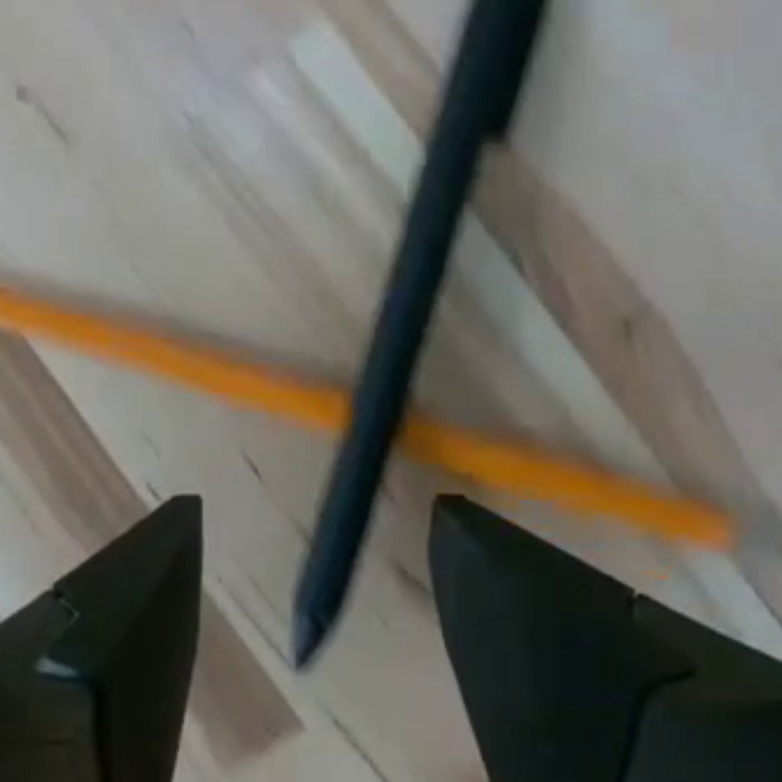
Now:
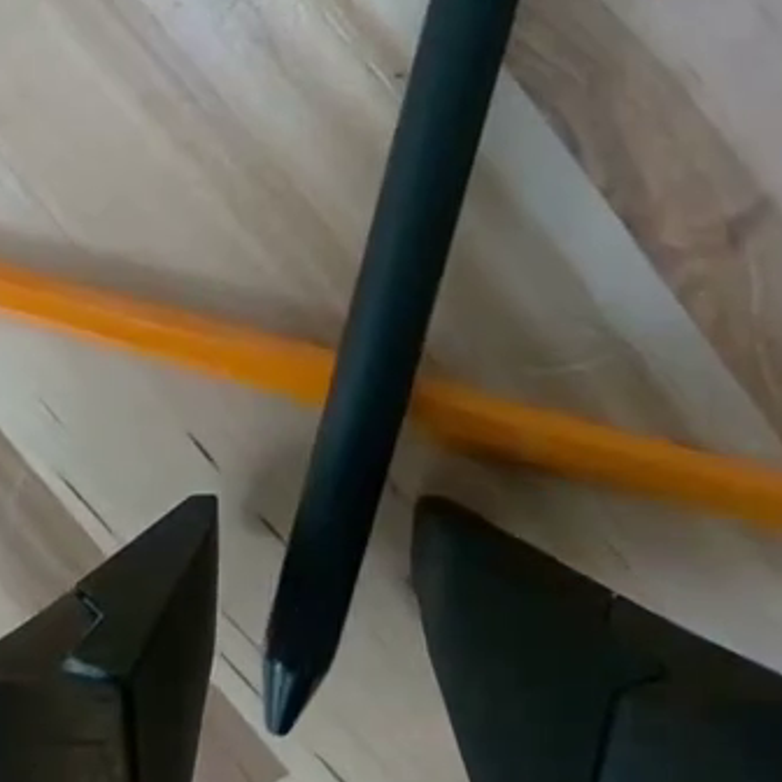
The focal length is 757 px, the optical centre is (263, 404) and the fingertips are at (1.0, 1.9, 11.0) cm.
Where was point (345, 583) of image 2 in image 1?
[346, 560]
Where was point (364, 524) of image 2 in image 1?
[362, 518]
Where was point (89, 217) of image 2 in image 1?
[181, 297]
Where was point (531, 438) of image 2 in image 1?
[485, 458]
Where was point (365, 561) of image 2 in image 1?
[367, 551]
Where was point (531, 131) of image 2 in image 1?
[488, 252]
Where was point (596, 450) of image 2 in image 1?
[531, 468]
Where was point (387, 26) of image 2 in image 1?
[392, 179]
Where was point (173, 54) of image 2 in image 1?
[248, 191]
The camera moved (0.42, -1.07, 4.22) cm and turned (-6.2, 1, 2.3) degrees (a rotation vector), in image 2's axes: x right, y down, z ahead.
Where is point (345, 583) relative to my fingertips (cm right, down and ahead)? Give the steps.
Match in image 1: (346, 560)
Lens distortion: small
Without the rotation = (346, 560) rotated by (6.2, -1, -2.3) degrees = (336, 473)
Disparity in y = 473 - 583 = -110 px
Pixels from centre = 473 - 404 = 69 px
Depth = (focal length * move down - pixels from centre * move ahead) / disparity = (757 * (-1.07) - 69 * 4.22) / (-110) = (-809.99 - 291.18) / (-110) = -1101.17 / (-110) = 10.0 cm
Right of the camera = (x - centre x) * depth / focal length = (345 - 263) * 10.0 / 757 = 1.1 cm
Down from the camera = (y - centre y) * depth / focal length = (583 - 404) * 10.0 / 757 = 2.4 cm
Offset = (right, down, depth) - fingertips = (1.1, 2.4, 10.0) - (1.0, 1.9, 11.0) = (0.1, 0.5, -1.0) cm
If I closed now, would that point be between the fingertips? yes
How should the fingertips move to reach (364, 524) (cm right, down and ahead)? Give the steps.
Match in image 1: (362, 518)
Lens distortion: small
Without the rotation = (362, 518) rotated by (6.2, -1, -2.3) degrees = (350, 431)
Disparity in y = 431 - 524 = -93 px
Pixels from centre = 431 - 404 = 27 px
Depth = (focal length * move down - pixels from centre * move ahead) / disparity = (757 * (-1.07) - 27 * 4.22) / (-93) = (-809.99 - 113.94) / (-93) = -923.93 / (-93) = 9.9 cm
Right of the camera = (x - centre x) * depth / focal length = (364 - 263) * 9.9 / 757 = 1.3 cm
Down from the camera = (y - centre y) * depth / focal length = (524 - 404) * 9.9 / 757 = 1.6 cm
Offset = (right, down, depth) - fingertips = (1.3, 1.6, 9.9) - (1.0, 1.9, 11.0) = (0.3, -0.3, -1.1) cm
If I closed now, would that point be between the fingertips? yes
